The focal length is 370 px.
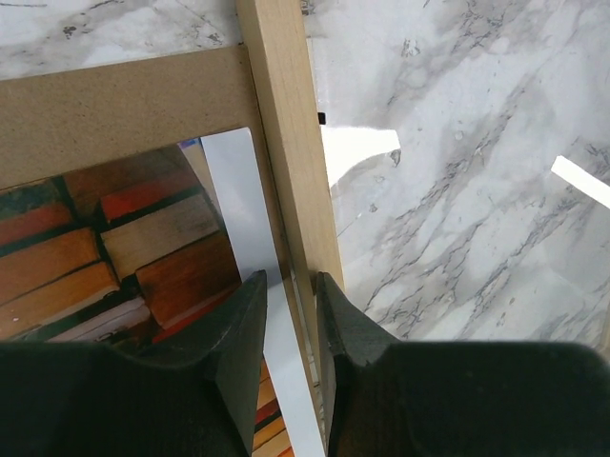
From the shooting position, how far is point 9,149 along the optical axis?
0.326 ft

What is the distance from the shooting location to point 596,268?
322 millimetres

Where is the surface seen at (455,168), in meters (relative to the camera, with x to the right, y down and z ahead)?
(0.076, -0.034, 0.192)

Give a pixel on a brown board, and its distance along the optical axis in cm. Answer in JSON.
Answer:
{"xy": [114, 114], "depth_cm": 10.9}

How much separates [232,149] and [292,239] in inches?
1.67

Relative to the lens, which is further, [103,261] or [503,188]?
[503,188]

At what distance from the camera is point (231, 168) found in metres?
0.131

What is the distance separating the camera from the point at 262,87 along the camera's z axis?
124mm

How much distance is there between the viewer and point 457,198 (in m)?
0.201

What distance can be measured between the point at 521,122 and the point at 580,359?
0.211 meters

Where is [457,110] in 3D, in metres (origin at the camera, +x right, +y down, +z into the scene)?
(0.073, -0.059, 0.180)

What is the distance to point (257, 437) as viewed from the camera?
0.587 feet

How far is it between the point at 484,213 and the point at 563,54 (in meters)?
0.098

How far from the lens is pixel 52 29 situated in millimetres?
98

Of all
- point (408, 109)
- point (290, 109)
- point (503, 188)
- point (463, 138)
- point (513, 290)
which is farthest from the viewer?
point (513, 290)

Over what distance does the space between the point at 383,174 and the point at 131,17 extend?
0.368 ft

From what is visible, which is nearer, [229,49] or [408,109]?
[229,49]

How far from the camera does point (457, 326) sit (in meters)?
0.242
